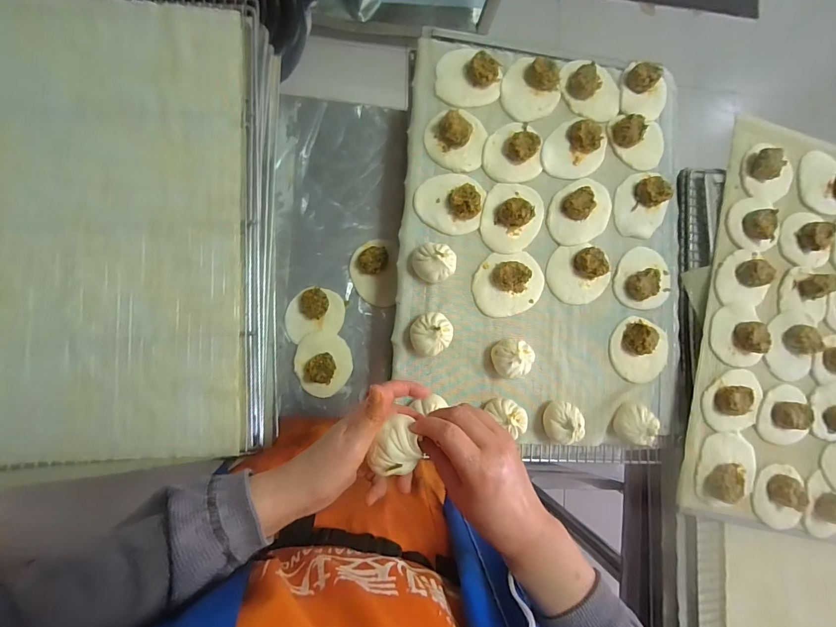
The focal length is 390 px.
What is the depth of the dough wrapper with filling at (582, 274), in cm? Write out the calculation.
Edge pixels: (545, 274), (611, 274)
True size ~ 9.4 cm
Apparent size = 611 - 545 = 66 px
Depth = focal length * true size / apparent size = 390 * 9.4 / 66 = 55.5 cm
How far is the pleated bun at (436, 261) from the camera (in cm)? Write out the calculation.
Edge pixels: (409, 262), (456, 262)
True size ~ 6.4 cm
Apparent size = 456 - 409 = 47 px
Depth = focal length * true size / apparent size = 390 * 6.4 / 47 = 53.1 cm
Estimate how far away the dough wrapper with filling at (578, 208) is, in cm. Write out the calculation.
Edge pixels: (579, 179), (579, 244)
True size ~ 9.4 cm
Apparent size = 244 - 179 = 65 px
Depth = focal length * true size / apparent size = 390 * 9.4 / 65 = 56.4 cm
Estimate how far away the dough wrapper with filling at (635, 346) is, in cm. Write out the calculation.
Edge pixels: (638, 316), (638, 384)
True size ~ 9.8 cm
Apparent size = 384 - 316 = 68 px
Depth = focal length * true size / apparent size = 390 * 9.8 / 68 = 56.2 cm
